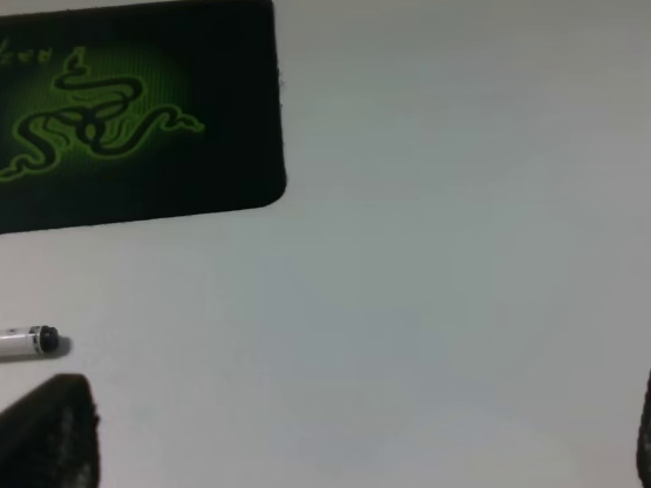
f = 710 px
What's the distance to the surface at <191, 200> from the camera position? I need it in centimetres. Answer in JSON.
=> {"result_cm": 49.3}
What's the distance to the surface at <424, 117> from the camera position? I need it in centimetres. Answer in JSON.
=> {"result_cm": 52.9}
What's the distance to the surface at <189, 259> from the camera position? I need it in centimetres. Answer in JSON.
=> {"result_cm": 46.3}
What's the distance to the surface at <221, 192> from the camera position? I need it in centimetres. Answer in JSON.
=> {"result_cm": 49.5}
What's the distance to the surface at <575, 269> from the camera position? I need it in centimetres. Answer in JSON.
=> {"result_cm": 44.1}
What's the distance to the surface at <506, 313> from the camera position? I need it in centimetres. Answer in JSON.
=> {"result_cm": 42.4}
